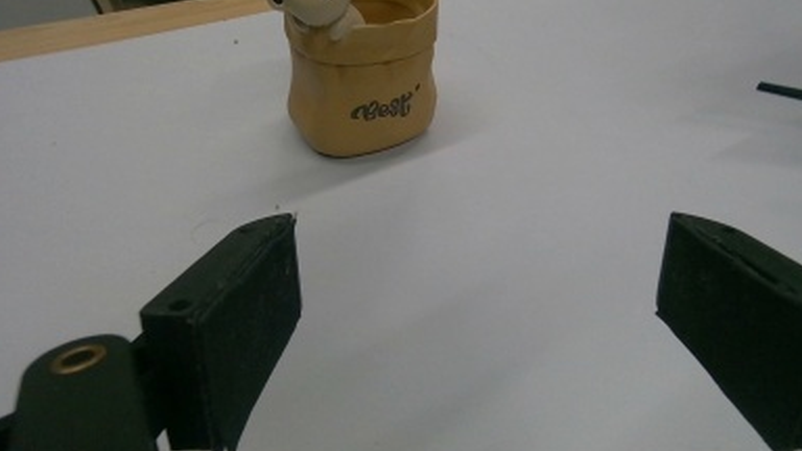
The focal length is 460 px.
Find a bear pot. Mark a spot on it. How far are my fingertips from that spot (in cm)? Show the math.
Where the fingertips would meet: pixel (471, 240), depth ≈ 11.4 cm
Bear pot: pixel (362, 61), depth ≈ 21.4 cm
Ahead = object depth − fingertip depth = 21.4 − 11.4 = 10.0 cm
Right of the fingertips ≈ -4.3 cm
Down from the fingertips ≈ -7.8 cm
Total distance = √(ahead² + right² + down²) = √(10.0² + (-4.3)² + (-7.8)²) = 13.4 cm
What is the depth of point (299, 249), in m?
0.22
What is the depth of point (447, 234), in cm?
22.7
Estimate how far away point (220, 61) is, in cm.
31.7
